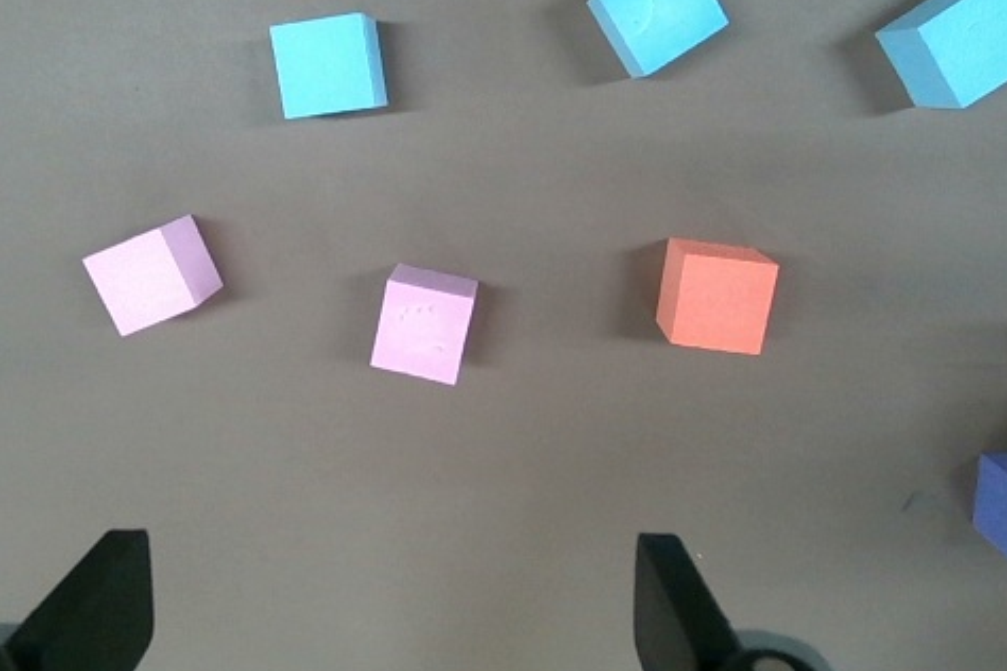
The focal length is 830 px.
From the camera, how far is the orange block located at (719, 287)?
21.0 inches.
teleop here, will the pink block located at (151, 277) fit between the pads at 1 inch open? Yes or no?
no
Estimate the real-world distance between the light blue block located at (974, 37) and the orange block located at (719, 287).
Just about 8.3 inches.
For this image, determine the depth of the light blue block located at (974, 37).
Estimated at 19.3 inches.
What is the distance between the camera and the pink block located at (151, 277)?
The depth is 22.1 inches.
